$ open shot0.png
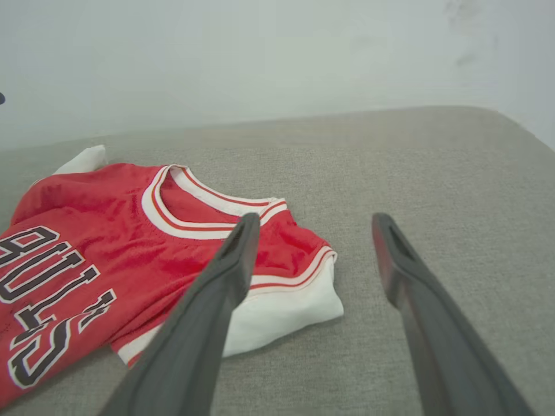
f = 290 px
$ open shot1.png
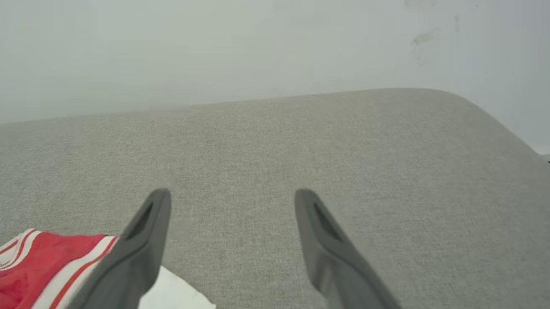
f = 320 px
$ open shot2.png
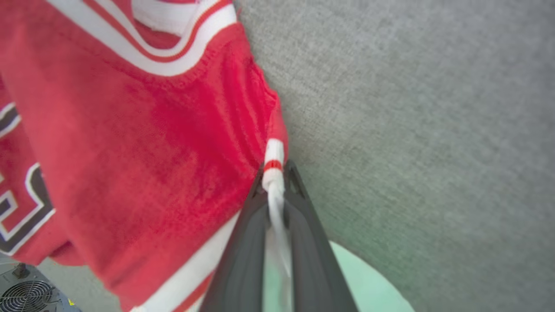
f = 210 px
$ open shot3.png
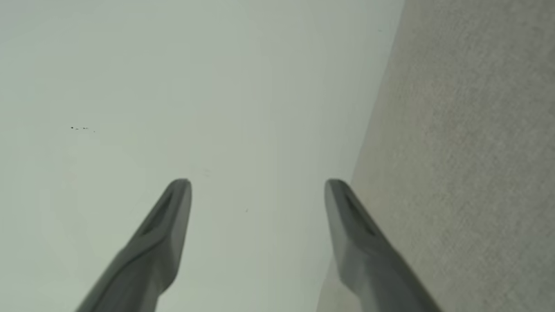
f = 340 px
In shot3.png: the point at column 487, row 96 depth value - 21.0 cm
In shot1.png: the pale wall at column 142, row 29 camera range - 55.5 cm
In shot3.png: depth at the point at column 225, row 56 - 57.8 cm
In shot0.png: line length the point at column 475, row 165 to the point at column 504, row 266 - 13.7 cm
